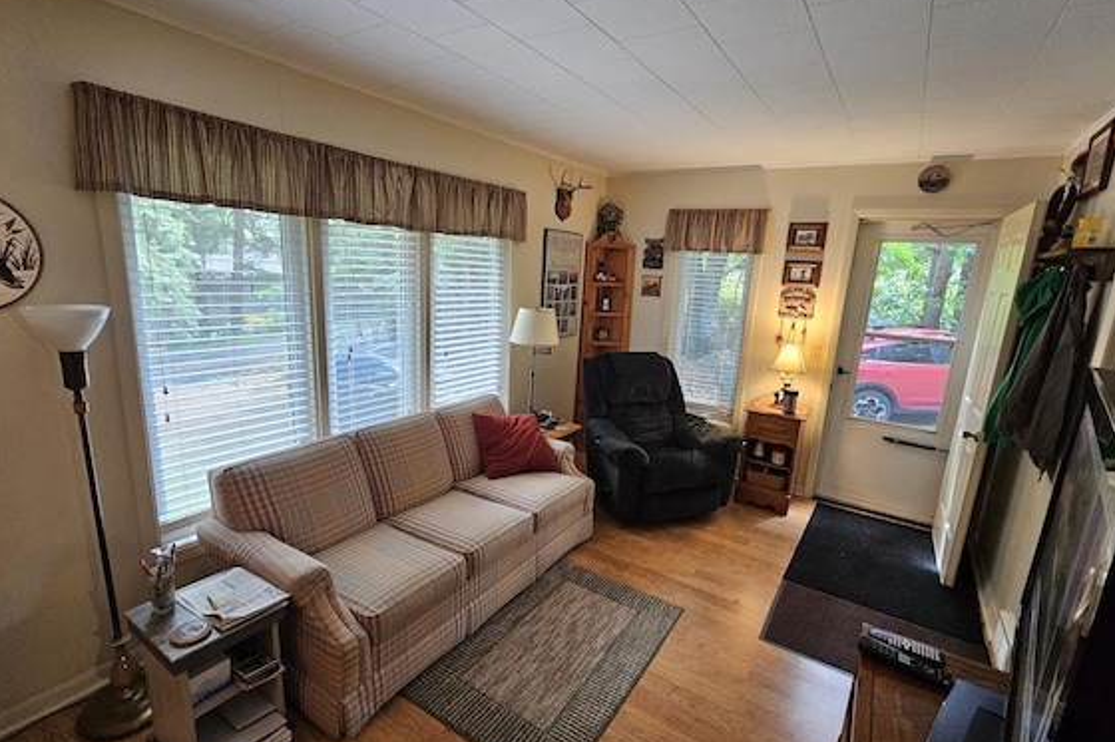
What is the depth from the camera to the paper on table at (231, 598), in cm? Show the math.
Opposite edges: (175, 599), (288, 594)
True size across the line of sight ≈ 37.7 cm
Size in pixels = sqrt((288 - 175)^2 + (599 - 594)^2) = 113 px
Focal length ≈ 530 px
Distance = focal length * true size / size in pixels = 530 * 37.7 / 113 = 176.8 cm
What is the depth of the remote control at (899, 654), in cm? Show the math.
Opposite edges: (859, 635), (952, 677)
True size across the line of sight ≈ 26.4 cm
Size in pixels = sqrt((952 - 859)^2 + (677 - 635)^2) = 102 px
Distance = focal length * true size / size in pixels = 530 * 26.4 / 102 = 137.2 cm
